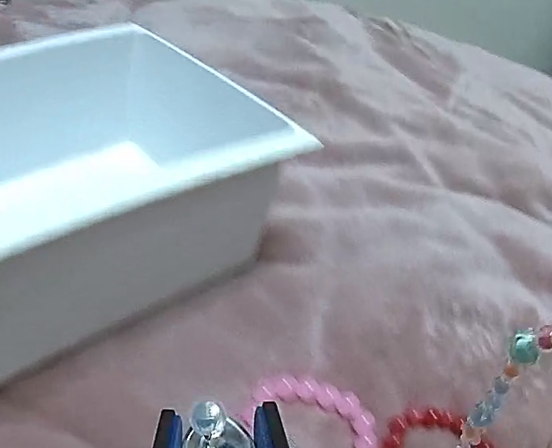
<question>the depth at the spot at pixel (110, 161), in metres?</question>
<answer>Estimated at 0.355 metres.</answer>
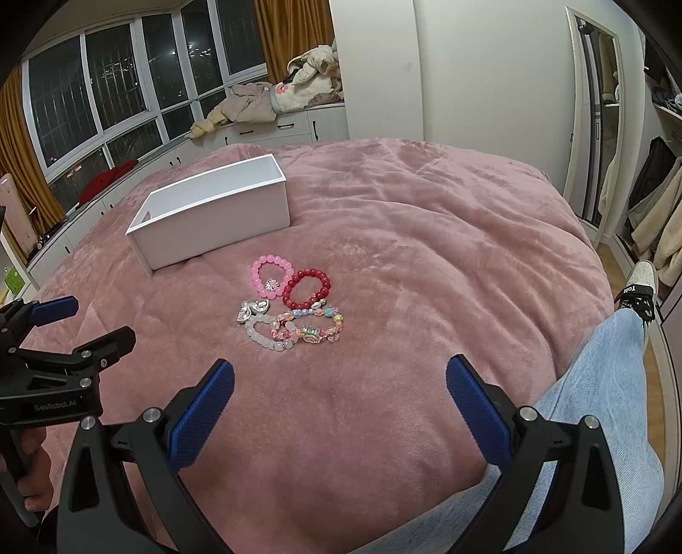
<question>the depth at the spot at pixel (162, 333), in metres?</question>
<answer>Estimated at 0.302 metres.</answer>
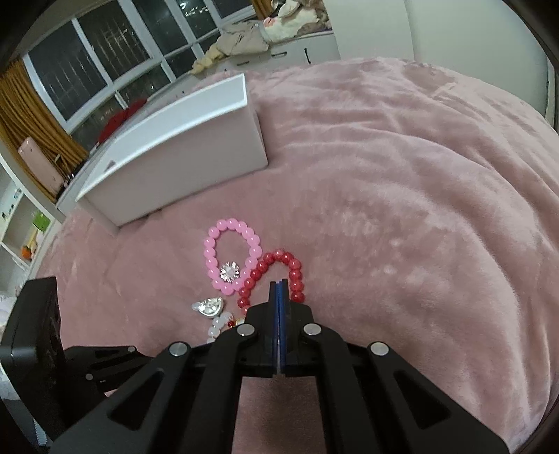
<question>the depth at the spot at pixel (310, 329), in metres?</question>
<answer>Estimated at 0.076 metres.</answer>
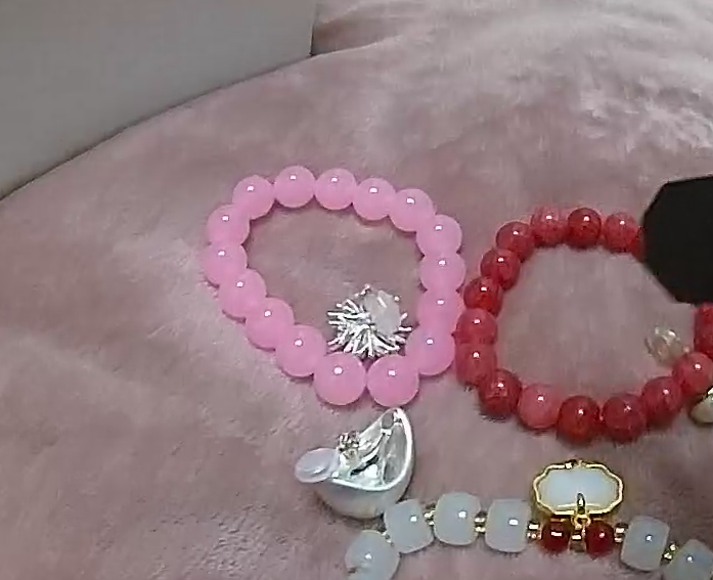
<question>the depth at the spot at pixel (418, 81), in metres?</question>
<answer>Estimated at 0.205 metres.</answer>
